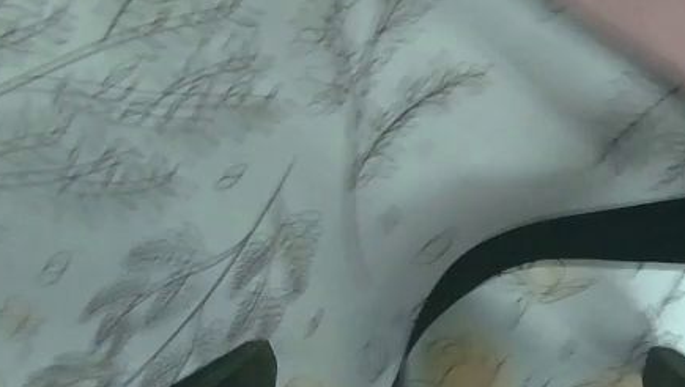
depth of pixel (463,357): 14.7 centimetres
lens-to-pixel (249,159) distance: 14.5 centimetres
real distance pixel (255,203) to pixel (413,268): 3.5 centimetres
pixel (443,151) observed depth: 13.6 centimetres
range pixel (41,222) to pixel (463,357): 9.6 centimetres
